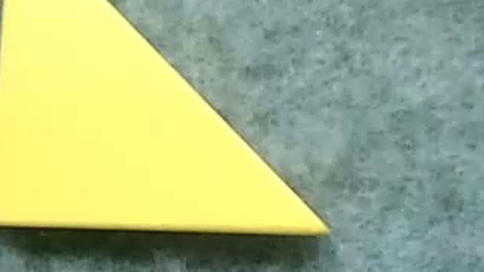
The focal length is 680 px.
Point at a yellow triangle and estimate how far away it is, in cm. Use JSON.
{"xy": [105, 141], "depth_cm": 13.4}
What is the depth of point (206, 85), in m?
0.142
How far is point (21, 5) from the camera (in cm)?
14.2
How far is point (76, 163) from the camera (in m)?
0.134
